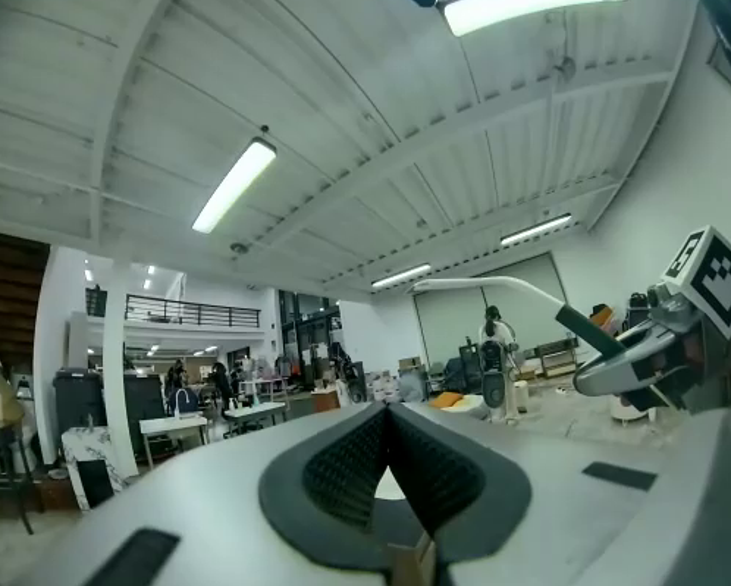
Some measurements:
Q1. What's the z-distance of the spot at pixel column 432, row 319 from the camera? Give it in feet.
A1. about 16.6 feet

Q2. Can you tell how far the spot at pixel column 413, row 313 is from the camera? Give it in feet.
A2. about 16.8 feet

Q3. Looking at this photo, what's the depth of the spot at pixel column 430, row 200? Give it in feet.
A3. about 8.4 feet

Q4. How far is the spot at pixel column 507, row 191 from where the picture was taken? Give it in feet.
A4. about 8.2 feet

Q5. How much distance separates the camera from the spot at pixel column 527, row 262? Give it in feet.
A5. about 13.6 feet

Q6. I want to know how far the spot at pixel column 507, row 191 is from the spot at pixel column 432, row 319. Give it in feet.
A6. about 10.8 feet

